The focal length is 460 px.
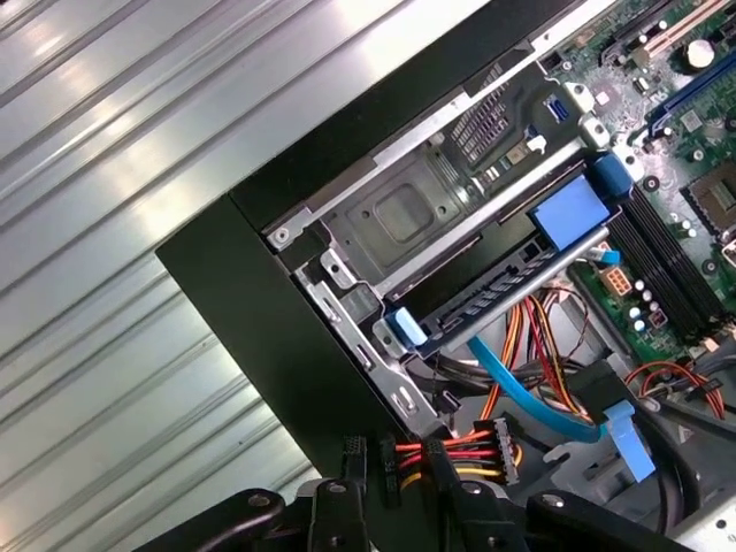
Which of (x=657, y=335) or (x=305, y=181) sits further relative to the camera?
(x=657, y=335)

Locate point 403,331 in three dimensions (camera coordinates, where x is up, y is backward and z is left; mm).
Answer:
(-20, -185, -14)

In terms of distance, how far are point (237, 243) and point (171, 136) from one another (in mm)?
224

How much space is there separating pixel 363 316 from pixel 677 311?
0.263m

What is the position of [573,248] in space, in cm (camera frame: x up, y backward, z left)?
(1.4, -19.7, -8.9)

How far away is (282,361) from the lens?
0.171m

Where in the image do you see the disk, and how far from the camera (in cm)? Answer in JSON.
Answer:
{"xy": [489, 286], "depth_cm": 19.2}

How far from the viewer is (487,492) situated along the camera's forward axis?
4.10 inches

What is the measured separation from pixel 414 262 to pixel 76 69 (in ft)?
1.057

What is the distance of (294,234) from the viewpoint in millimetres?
176

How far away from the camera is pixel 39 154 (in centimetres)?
34.2

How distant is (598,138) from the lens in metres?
0.186

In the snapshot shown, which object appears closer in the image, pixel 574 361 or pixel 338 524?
pixel 338 524

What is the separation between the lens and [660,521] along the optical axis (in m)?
0.219

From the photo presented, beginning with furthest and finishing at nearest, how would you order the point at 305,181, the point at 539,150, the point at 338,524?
the point at 539,150
the point at 305,181
the point at 338,524

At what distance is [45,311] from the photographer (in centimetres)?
34.4

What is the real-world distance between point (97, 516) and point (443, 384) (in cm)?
28.7

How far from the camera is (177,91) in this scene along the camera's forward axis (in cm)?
34.4
